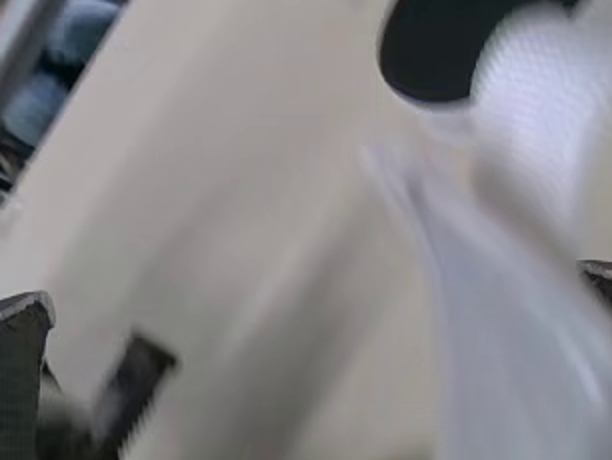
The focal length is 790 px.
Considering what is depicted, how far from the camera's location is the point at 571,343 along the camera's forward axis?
0.084m

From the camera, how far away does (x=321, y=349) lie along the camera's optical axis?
23.5 cm

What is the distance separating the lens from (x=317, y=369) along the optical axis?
0.230m

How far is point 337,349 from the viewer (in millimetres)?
229

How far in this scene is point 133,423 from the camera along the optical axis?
0.207 m

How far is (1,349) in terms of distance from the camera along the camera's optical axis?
8.3cm

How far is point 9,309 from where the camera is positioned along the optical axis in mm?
89

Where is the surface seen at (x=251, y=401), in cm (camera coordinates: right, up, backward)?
(-1.8, -5.4, -24.5)

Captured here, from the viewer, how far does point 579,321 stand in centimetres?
8.4

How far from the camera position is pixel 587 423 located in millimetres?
80
